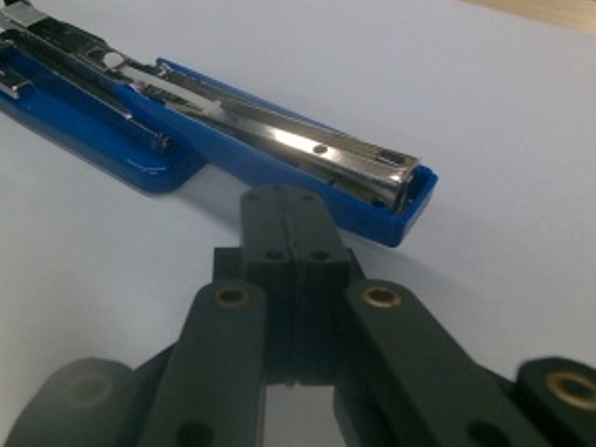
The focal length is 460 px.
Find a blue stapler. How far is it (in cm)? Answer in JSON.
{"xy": [154, 120], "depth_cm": 16.5}
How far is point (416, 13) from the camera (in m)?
0.26
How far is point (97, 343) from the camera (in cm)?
13.3
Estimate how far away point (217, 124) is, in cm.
15.0
